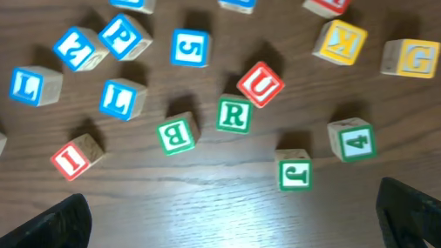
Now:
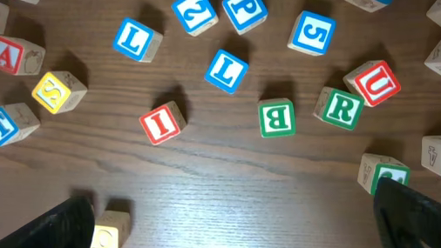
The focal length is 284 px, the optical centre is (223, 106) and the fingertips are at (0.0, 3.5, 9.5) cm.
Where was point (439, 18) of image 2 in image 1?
[313, 8]
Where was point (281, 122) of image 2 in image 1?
[179, 138]
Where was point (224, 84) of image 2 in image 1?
[118, 113]
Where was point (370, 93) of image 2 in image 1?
[256, 95]
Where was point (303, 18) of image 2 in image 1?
[176, 36]
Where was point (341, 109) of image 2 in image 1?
[232, 115]
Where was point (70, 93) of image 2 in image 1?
out of view
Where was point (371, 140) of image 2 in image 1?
[280, 136]
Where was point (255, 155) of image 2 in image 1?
[174, 170]
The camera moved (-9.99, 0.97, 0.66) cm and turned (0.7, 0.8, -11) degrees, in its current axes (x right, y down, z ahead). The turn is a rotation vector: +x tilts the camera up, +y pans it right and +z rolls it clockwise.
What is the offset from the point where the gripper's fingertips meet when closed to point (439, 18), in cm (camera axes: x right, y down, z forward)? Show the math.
In image 1: (313, 8)
Lens distortion: small
With the camera's turn undone = (313, 8) rotated by (-0.7, -0.8, 11) degrees = (325, 31)
Parallax in x = 325 - 439 = -114 px
Pixels from centre = 325 - 223 = 102 px
Depth = (focal length · move right - pixels from centre · move ahead) / parallax = (284 · (-9.99) - 102 · 0.66) / (-114) = (-2837.16 - 67.32) / (-114) = -2904.48 / (-114) = 25.5 cm
Right of the camera ≈ 19.7 cm
Down from the camera ≈ -8.0 cm
From the fingertips = (right, down, depth) - fingertips = (19.7, -8.0, 25.5) - (0.0, 3.5, 9.5) = (19.7, -11.5, 16.0) cm
Would the fingertips close on that exact spot? no
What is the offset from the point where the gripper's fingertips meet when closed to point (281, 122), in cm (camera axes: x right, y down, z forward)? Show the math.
In image 1: (179, 138)
Lens distortion: small
With the camera's turn undone = (179, 138) rotated by (-0.7, -0.8, 11) degrees = (169, 132)
Parallax in x = 169 - 281 = -112 px
Pixels from centre = 169 - 223 = -54 px
Depth = (focal length · move right - pixels from centre · move ahead) / parallax = (284 · (-9.99) - (-54) · 0.66) / (-112) = (-2837.16 - (-35.64)) / (-112) = -2801.52 / (-112) = 25.0 cm
Right of the camera = (x - centre x) · depth / focal length = (281 - 223) · 25.0 / 284 = 5.1 cm
Down from the camera = (y - centre y) · depth / focal length = (122 - 106) · 25.0 / 284 = 1.4 cm
From the fingertips = (right, down, depth) - fingertips = (5.1, 1.4, 25.0) - (0.0, 3.5, 9.5) = (5.1, -2.1, 15.5) cm
Would the fingertips close on that exact spot? no
